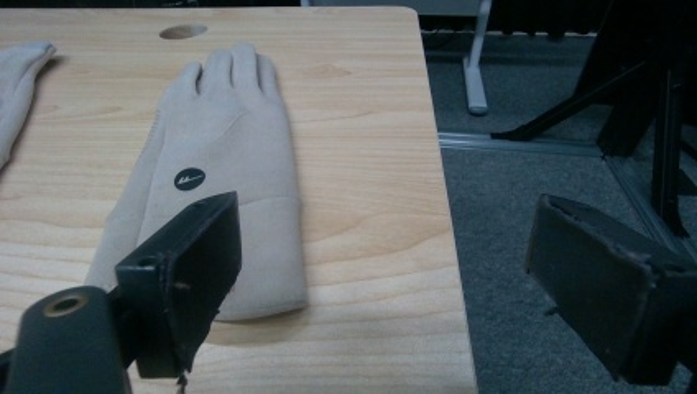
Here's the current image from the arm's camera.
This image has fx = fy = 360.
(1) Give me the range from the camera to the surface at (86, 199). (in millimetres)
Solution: 188 millimetres
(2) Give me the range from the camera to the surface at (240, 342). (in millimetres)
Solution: 129 millimetres
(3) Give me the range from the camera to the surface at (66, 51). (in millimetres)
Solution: 345 millimetres
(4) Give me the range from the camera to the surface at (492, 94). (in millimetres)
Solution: 1473 millimetres
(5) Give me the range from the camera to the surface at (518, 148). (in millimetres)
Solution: 1205 millimetres
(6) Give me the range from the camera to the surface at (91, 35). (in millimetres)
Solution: 381 millimetres
